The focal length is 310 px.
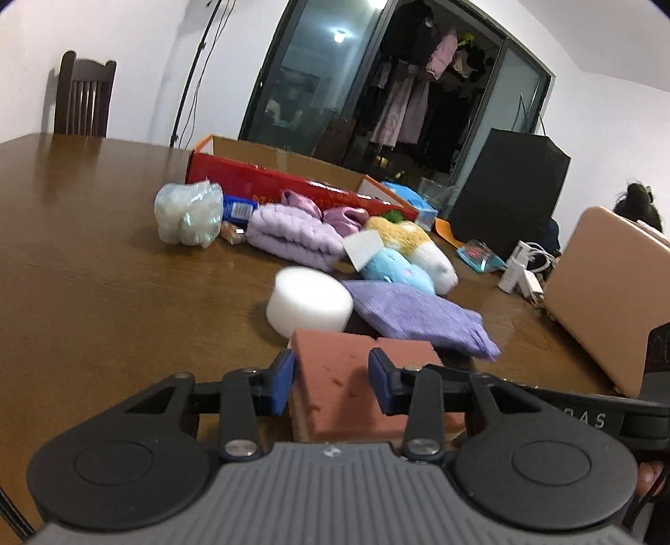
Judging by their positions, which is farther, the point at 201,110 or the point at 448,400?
the point at 201,110

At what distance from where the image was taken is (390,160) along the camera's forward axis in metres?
3.59

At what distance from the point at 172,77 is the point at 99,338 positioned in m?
1.95

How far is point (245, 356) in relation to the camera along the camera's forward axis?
0.608ft

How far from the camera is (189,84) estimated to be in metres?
1.32

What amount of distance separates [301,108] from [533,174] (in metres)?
1.73

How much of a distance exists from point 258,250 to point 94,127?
1024 mm

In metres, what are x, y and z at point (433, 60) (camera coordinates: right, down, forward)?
(0.839, -1.865, 2.084)

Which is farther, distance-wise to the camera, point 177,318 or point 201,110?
point 201,110

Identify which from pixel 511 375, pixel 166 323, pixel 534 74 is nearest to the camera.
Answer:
pixel 166 323

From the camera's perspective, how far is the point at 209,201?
0.833ft

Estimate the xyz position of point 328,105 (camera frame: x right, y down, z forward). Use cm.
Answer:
(-3.9, -118.5, 187.9)

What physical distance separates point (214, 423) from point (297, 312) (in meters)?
0.09

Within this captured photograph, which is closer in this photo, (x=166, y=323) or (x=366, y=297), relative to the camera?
(x=166, y=323)

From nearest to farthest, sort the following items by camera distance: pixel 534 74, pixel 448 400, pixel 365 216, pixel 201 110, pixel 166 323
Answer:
pixel 448 400 → pixel 166 323 → pixel 365 216 → pixel 201 110 → pixel 534 74

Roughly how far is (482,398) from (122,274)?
0.24 meters

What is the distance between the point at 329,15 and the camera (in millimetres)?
1495

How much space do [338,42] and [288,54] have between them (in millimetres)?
342

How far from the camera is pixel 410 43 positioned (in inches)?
81.06

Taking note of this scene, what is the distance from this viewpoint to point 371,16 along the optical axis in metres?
1.54

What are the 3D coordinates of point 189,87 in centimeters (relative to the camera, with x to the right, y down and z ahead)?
(-84.8, -113.1, 143.3)

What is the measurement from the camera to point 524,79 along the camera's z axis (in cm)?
194.9

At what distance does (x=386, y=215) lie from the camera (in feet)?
1.41
